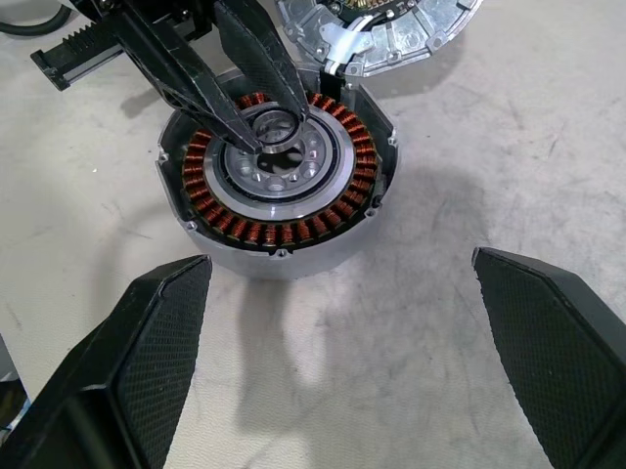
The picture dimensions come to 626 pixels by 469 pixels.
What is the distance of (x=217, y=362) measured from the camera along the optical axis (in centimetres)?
13.7

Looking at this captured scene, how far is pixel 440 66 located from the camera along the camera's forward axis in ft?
0.69

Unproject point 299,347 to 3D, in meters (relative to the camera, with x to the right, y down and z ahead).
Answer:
(-0.003, 0.041, 0.138)

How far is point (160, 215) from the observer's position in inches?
6.56

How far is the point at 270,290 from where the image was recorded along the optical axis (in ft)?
0.49

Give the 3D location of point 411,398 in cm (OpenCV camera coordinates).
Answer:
(3.5, 5.6, 12.9)

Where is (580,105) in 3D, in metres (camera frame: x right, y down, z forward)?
(0.136, -0.064, 0.191)

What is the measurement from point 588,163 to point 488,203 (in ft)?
0.18

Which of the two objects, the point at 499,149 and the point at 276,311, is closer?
the point at 276,311

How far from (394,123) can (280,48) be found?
0.244 ft

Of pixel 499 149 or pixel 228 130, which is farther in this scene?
pixel 499 149

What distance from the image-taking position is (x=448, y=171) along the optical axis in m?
0.18

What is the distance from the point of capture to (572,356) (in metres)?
0.07

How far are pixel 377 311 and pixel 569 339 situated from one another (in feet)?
0.26

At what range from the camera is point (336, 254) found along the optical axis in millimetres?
145

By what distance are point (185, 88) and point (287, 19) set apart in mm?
66

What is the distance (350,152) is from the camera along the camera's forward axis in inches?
6.07

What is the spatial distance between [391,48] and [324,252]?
89mm

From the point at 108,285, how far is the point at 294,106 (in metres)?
0.10

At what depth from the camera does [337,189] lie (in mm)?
147
